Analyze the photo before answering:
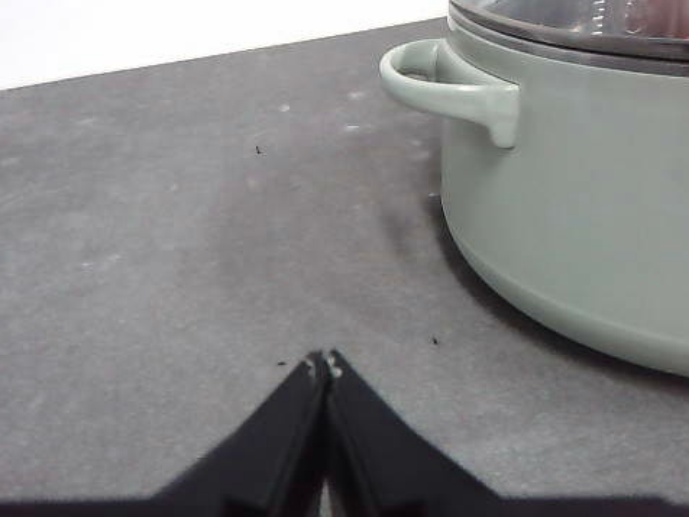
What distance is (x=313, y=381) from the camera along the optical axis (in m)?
0.115

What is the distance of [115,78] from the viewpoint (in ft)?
2.363

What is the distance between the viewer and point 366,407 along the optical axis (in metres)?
0.105

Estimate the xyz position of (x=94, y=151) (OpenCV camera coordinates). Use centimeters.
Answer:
(-21.3, -9.1, 55.2)

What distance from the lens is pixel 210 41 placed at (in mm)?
752

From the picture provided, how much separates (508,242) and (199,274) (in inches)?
7.30

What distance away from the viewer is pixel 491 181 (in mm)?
271

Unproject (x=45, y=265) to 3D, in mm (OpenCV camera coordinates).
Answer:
(-186, 4, 406)

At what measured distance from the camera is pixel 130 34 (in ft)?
2.399

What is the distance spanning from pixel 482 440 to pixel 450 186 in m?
0.118

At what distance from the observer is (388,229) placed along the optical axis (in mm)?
397

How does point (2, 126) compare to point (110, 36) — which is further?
point (110, 36)

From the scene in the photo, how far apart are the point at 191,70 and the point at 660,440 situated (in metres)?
0.606

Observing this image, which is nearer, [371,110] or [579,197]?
[579,197]

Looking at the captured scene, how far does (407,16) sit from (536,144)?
0.595 m

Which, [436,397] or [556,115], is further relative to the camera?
[436,397]

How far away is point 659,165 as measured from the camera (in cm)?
21.3
